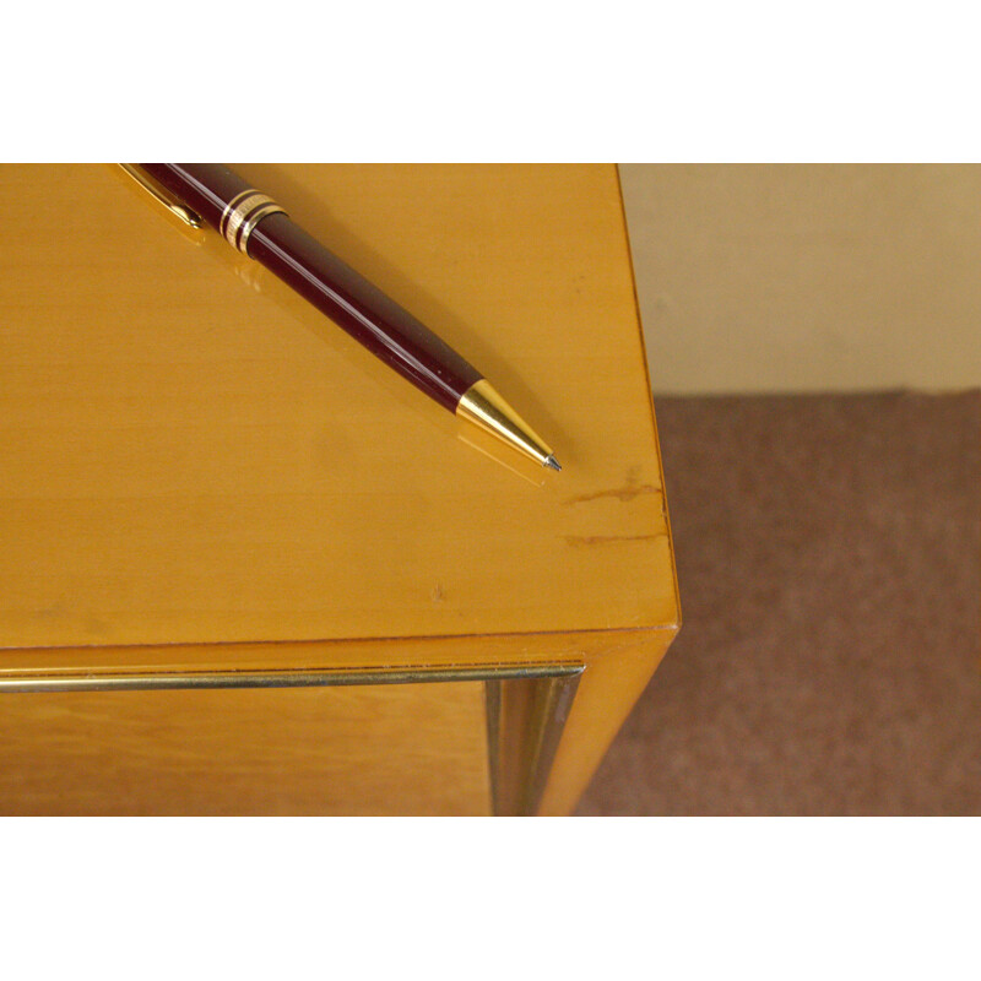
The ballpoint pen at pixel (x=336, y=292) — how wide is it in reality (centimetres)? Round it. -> 1 cm.
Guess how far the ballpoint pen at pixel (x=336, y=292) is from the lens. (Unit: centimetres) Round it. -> 28 cm.
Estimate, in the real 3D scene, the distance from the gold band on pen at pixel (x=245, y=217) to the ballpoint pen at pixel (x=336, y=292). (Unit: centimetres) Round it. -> 3 cm.
